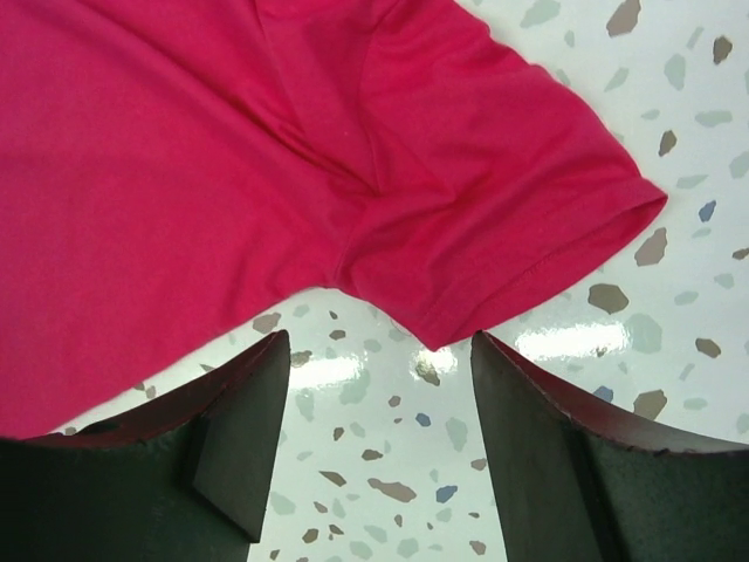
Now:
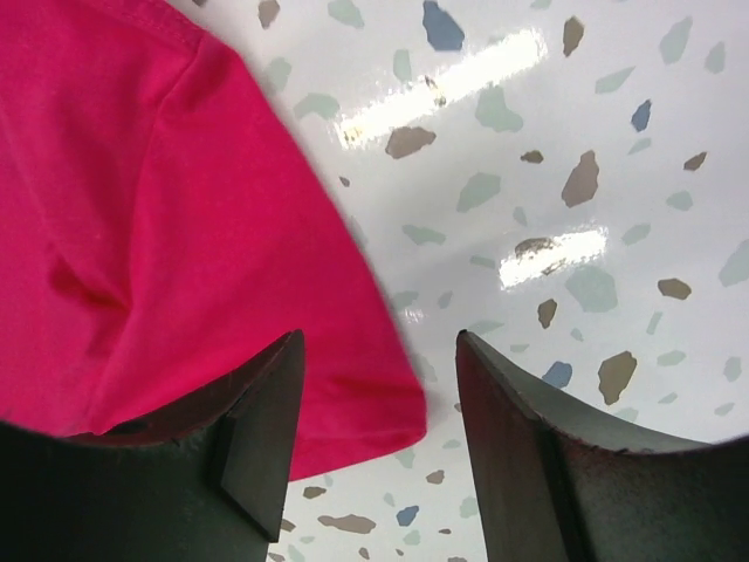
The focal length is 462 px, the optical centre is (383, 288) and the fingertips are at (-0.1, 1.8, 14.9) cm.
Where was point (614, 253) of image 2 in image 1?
[665, 309]
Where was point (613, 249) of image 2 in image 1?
[665, 306]
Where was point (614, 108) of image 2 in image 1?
[688, 201]
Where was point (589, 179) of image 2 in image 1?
[658, 248]
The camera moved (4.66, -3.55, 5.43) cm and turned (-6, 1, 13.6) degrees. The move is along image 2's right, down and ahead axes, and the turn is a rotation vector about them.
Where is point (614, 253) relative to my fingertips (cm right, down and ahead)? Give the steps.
Match in image 1: (665, 309)
Lens distortion: small
Without the rotation = (665, 309) rotated by (6, -1, -13.6) degrees = (648, 195)
Shift in y = 195 − 253 = -58 px
Pixels from centre = 195 − 288 = -93 px
Depth = (focal length × move down − pixels from centre × move ahead) / shift = (462 × (-3.55) − (-93) × 5.43) / (-58) = (-1640.1 − (-504.99)) / (-58) = -1135.11 / (-58) = 19.6 cm
Right of the camera = (x − centre x) × depth / focal length = (614 − 383) × 19.6 / 462 = 9.8 cm
Down from the camera = (y − centre y) × depth / focal length = (253 − 288) × 19.6 / 462 = -1.5 cm
From the fingertips = (right, down, depth) − fingertips = (9.8, -1.5, 19.6) − (-0.1, 1.8, 14.9) = (9.9, -3.3, 4.7) cm
Between the fingers? no
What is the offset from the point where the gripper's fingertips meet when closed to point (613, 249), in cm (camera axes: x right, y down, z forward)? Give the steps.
Match in image 1: (665, 306)
Lens distortion: small
Without the rotation = (665, 306) rotated by (6, -1, -13.6) degrees = (647, 192)
Shift in y = 192 − 249 = -57 px
Pixels from centre = 192 − 288 = -96 px
Depth = (focal length × move down − pixels from centre × move ahead) / shift = (462 × (-3.55) − (-96) × 5.43) / (-57) = (-1640.1 − (-521.28)) / (-57) = -1118.82 / (-57) = 19.6 cm
Right of the camera = (x − centre x) × depth / focal length = (613 − 383) × 19.6 / 462 = 9.8 cm
Down from the camera = (y − centre y) × depth / focal length = (249 − 288) × 19.6 / 462 = -1.7 cm
From the fingertips = (right, down, depth) − fingertips = (9.8, -1.7, 19.6) − (-0.1, 1.8, 14.9) = (9.9, -3.5, 4.7) cm
Between the fingers? no
